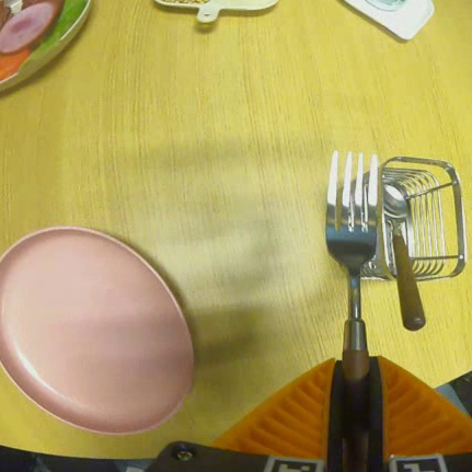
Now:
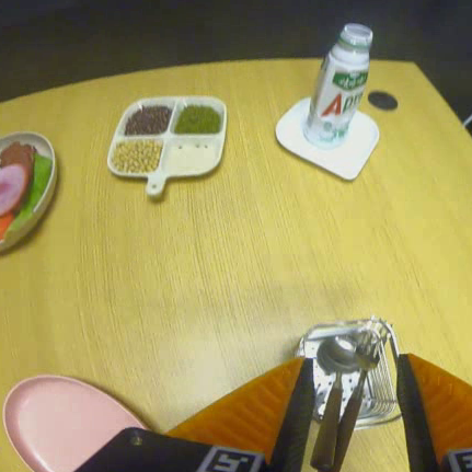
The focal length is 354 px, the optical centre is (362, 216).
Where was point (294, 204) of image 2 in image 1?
[348, 52]
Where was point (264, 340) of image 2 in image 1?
[308, 180]
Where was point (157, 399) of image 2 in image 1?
[180, 246]
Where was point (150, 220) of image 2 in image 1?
[195, 48]
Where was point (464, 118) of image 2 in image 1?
out of view
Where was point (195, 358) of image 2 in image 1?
[231, 193]
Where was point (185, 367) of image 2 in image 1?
[218, 203]
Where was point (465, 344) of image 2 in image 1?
out of view
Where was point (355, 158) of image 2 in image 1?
[410, 23]
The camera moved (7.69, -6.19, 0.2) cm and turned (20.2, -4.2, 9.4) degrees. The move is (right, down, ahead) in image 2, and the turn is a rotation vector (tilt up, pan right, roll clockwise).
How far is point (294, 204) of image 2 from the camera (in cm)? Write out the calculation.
Same point in image 1: (348, 52)
Lens distortion: too large to triangulate
Depth by eye ≈ 45.3 cm
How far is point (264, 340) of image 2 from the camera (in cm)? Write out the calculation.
Same point in image 1: (308, 180)
Lens distortion: too large to triangulate
Depth by eye ≈ 33.6 cm
